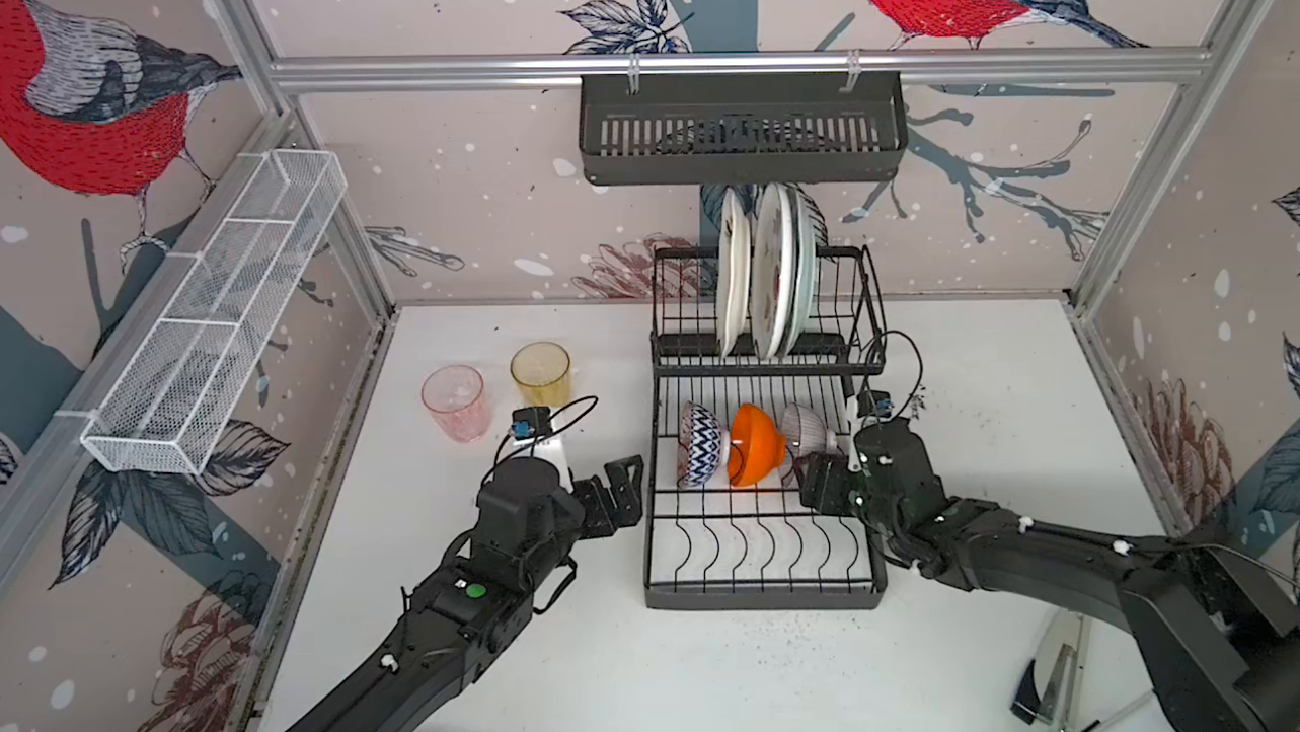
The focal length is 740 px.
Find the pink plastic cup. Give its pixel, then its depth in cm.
(459, 407), 100.2 cm
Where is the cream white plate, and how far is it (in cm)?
(734, 240), 76.1 cm
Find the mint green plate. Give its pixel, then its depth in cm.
(791, 228), 76.7 cm
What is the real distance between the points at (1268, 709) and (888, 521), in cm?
34.0
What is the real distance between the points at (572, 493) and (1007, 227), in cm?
83.3
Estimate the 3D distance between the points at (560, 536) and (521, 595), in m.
0.078
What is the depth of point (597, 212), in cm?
113.8
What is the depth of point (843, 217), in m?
1.169
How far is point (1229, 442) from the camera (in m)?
0.942
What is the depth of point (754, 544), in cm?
94.9
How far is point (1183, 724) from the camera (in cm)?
47.6
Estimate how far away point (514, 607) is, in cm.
60.8
